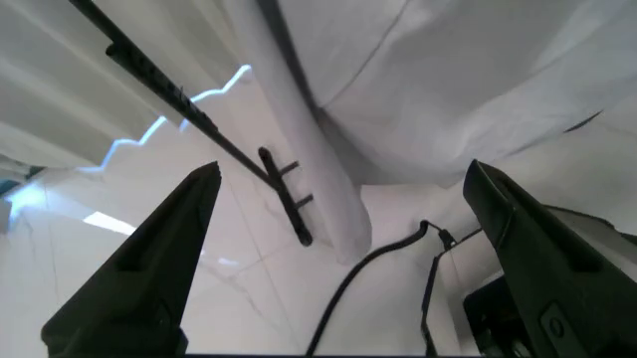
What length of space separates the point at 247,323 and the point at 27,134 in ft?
3.33

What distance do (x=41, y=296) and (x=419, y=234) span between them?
4.703 feet

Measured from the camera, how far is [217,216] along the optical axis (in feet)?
3.87

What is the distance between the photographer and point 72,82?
1.08 m

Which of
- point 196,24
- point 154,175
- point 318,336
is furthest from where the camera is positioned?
point 154,175

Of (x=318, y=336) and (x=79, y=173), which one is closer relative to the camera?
(x=318, y=336)

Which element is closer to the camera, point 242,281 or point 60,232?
point 242,281

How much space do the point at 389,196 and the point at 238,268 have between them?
56.1cm

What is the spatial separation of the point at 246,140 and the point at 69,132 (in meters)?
0.68

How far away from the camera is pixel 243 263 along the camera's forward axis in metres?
1.10

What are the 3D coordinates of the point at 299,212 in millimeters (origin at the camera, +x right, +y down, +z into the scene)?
(-60, 110, 1117)

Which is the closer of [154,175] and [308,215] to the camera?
[308,215]

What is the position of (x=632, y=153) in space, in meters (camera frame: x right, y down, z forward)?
(0.913, -0.077, 0.929)

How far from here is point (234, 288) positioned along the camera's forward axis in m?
1.07

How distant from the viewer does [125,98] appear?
122.0cm

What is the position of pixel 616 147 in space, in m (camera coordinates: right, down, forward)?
(0.882, -0.096, 0.944)

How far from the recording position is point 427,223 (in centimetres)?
100.4

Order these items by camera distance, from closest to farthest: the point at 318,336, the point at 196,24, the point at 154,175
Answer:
the point at 318,336, the point at 196,24, the point at 154,175

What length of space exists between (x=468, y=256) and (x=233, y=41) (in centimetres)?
110.6

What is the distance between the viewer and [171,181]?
1.28 m

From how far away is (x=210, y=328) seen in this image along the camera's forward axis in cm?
104.6

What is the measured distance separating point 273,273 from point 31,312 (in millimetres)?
983

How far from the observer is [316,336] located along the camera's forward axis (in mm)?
959
